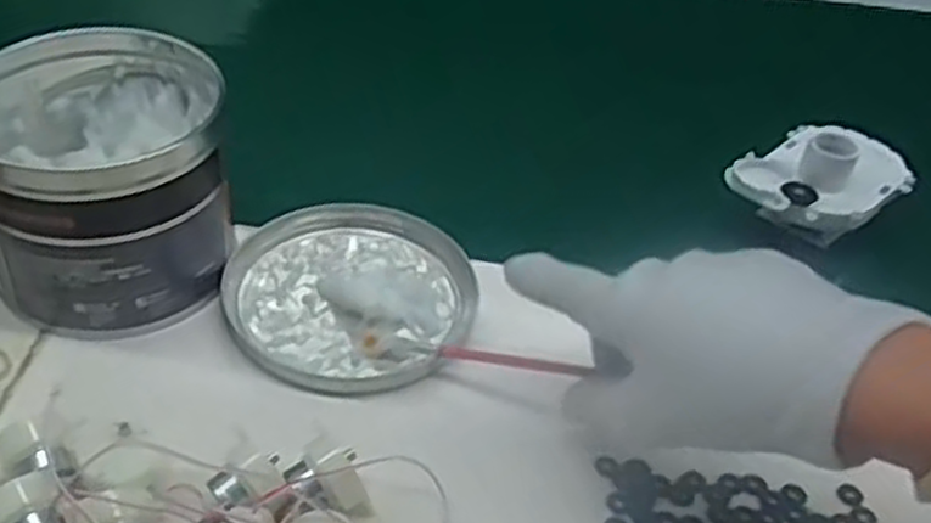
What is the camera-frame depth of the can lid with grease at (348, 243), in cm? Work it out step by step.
Edges: (219, 298), (479, 298)
Physical span across the view ≈ 13.8 cm
Span in pixels = 479 − 219 = 260 px
Focal length ≈ 960 px
Depth = focal length × physical span / span in pixels = 960 × 13.8 / 260 = 51.0 cm
